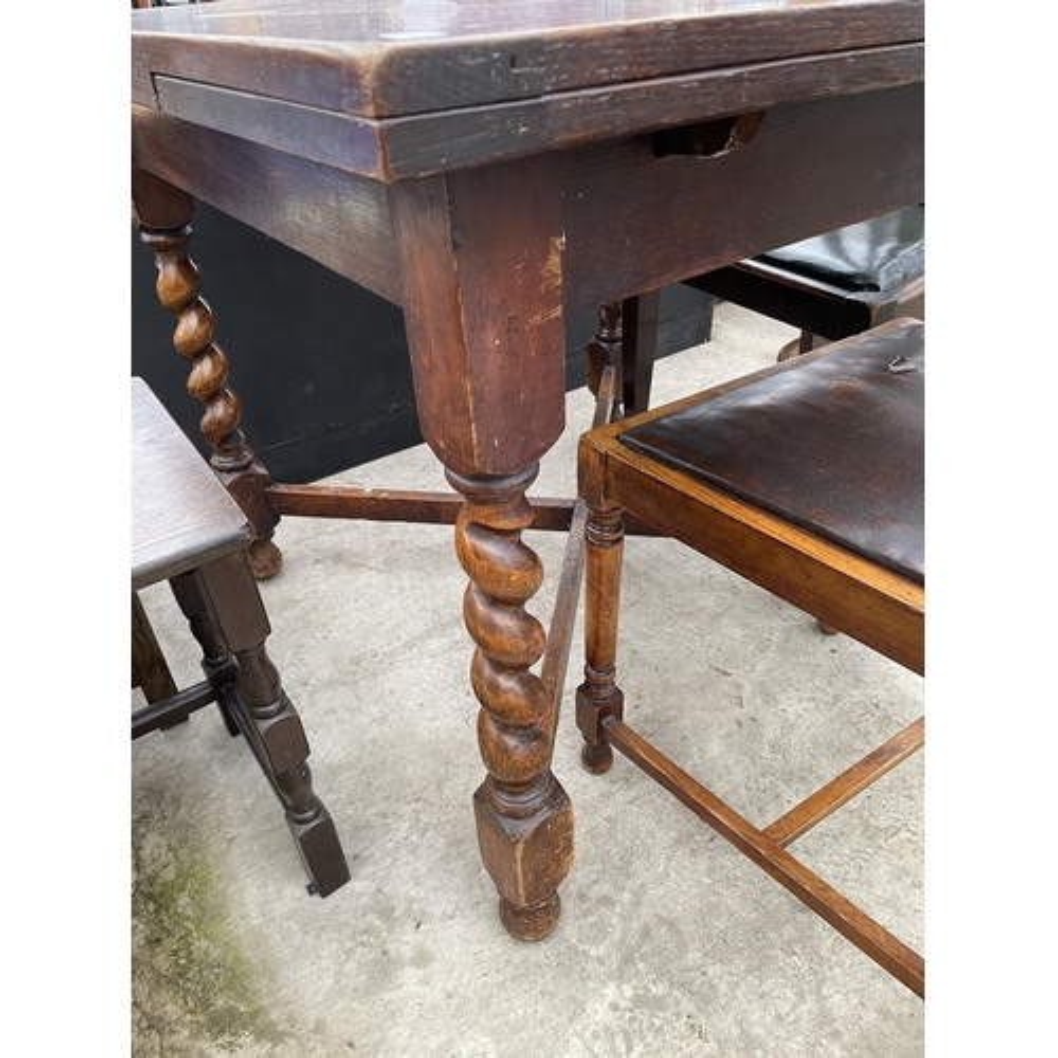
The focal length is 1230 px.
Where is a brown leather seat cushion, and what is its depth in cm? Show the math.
Pixel: (819, 445)
Endpoints: (627, 430), (923, 453)
Apparent size = sqrt((923 - 627)^2 + (453 - 430)^2) = 297 px
Actual size ≈ 24.9 cm
Depth = focal length * actual size / apparent size = 1230 * 24.9 / 297 = 103.1 cm
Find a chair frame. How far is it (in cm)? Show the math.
Pixel: (773, 570)
Endpoints: (633, 417), (913, 989)
Apparent size = sqrt((913 - 633)^2 + (989 - 417)^2) = 637 px
Actual size ≈ 53.5 cm
Depth = focal length * actual size / apparent size = 1230 * 53.5 / 637 = 103.3 cm
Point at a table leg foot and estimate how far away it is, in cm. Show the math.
Pixel: (527, 860)
Endpoints: (532, 940), (551, 779)
Apparent size = sqrt((551 - 532)^2 + (940 - 779)^2) = 162 px
Actual size ≈ 14.3 cm
Depth = focal length * actual size / apparent size = 1230 * 14.3 / 162 = 108.6 cm
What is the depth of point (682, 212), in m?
0.902
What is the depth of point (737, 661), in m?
1.498
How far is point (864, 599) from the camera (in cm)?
90.3
